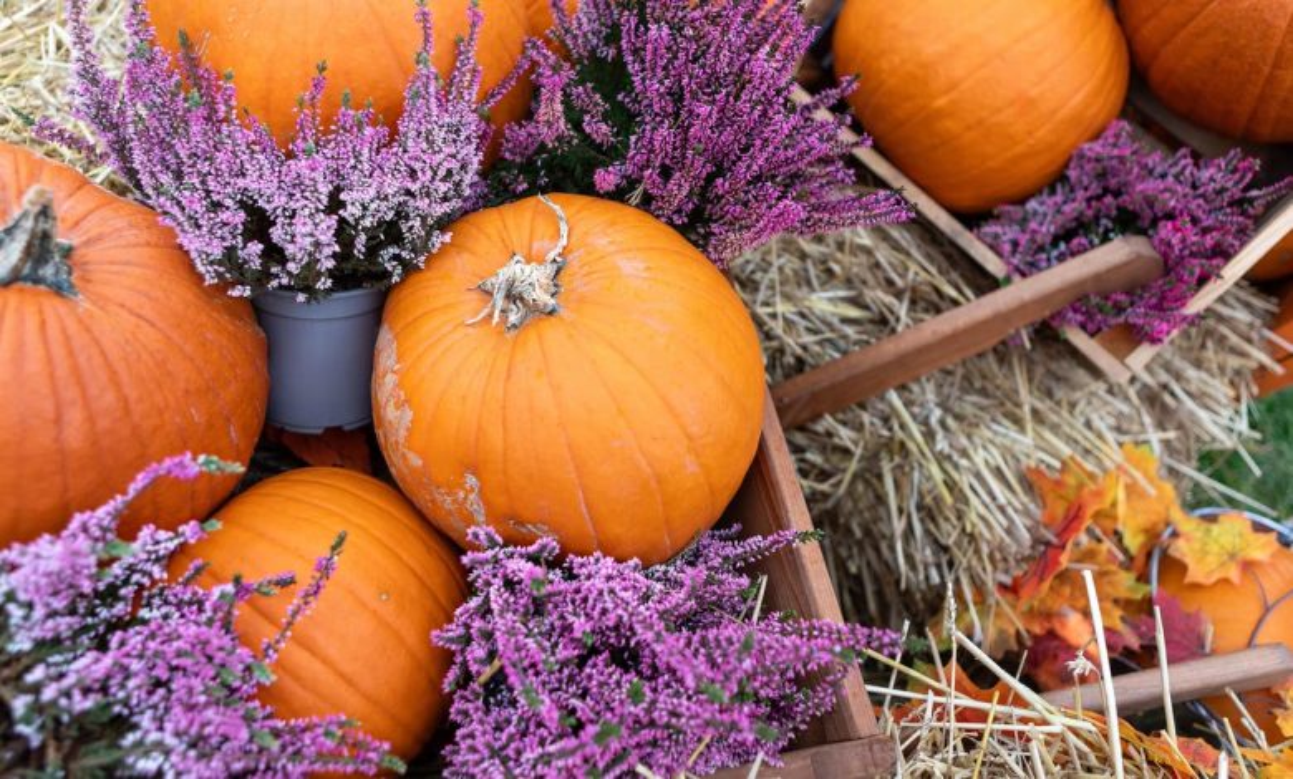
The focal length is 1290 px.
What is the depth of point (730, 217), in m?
1.021
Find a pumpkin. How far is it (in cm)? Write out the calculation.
Pixel: (569, 382)
Endpoints: (380, 342), (758, 418)
Span in the image = √((758 − 380)² + (418 − 342)²) = 386 px
True span ≈ 27.5 cm
Distance = focal length × true span ÷ span in the image = 1290 × 27.5 ÷ 386 = 91.9 cm
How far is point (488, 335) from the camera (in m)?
0.913
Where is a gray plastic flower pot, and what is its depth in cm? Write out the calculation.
Pixel: (320, 358)
Endpoints: (317, 431), (322, 300)
Span in the image = √((322 − 317)² + (431 − 300)²) = 131 px
True span ≈ 10.3 cm
Distance = focal length × true span ÷ span in the image = 1290 × 10.3 ÷ 131 = 101.4 cm
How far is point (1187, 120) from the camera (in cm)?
138.6
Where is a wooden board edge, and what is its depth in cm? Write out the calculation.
Pixel: (798, 566)
Endpoints: (765, 396), (851, 738)
Span in the image = √((851 − 765)² + (738 − 396)²) = 353 px
True span ≈ 27.3 cm
Distance = focal length × true span ÷ span in the image = 1290 × 27.3 ÷ 353 = 99.8 cm
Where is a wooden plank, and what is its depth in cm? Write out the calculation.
Pixel: (965, 330)
Endpoints: (779, 410), (1151, 251)
Span in the image = √((1151 − 779)² + (410 − 251)²) = 405 px
True span ≈ 40.2 cm
Distance = focal length × true span ÷ span in the image = 1290 × 40.2 ÷ 405 = 128.0 cm
